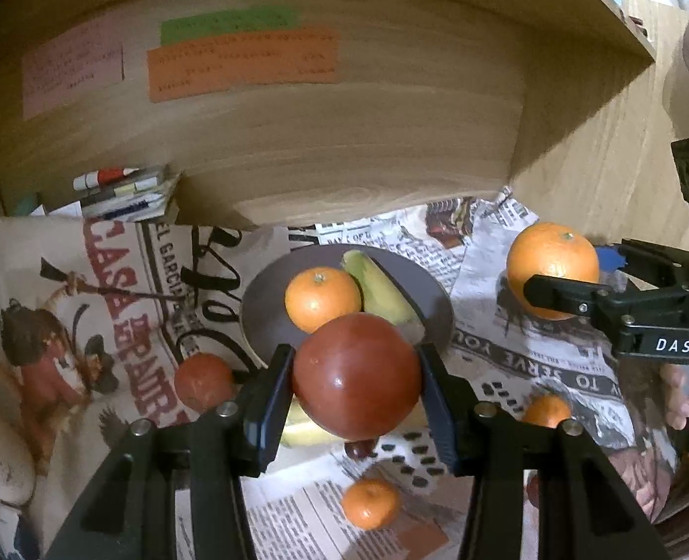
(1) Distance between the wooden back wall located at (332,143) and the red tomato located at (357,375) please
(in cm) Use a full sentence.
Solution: The distance separating the wooden back wall located at (332,143) and the red tomato located at (357,375) is roughly 30.6 centimetres.
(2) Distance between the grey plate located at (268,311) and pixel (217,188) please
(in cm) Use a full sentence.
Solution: The distance separating the grey plate located at (268,311) and pixel (217,188) is roughly 15.7 centimetres.
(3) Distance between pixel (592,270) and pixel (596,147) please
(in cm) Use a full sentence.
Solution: The distance separating pixel (592,270) and pixel (596,147) is roughly 28.8 centimetres.
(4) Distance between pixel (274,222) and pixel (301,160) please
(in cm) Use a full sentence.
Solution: The distance separating pixel (274,222) and pixel (301,160) is roughly 8.4 centimetres.
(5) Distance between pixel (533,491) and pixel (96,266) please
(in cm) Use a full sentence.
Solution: The distance separating pixel (533,491) and pixel (96,266) is roughly 35.8 centimetres.
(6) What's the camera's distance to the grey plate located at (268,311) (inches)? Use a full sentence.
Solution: The grey plate located at (268,311) is at a depth of 10.7 inches.
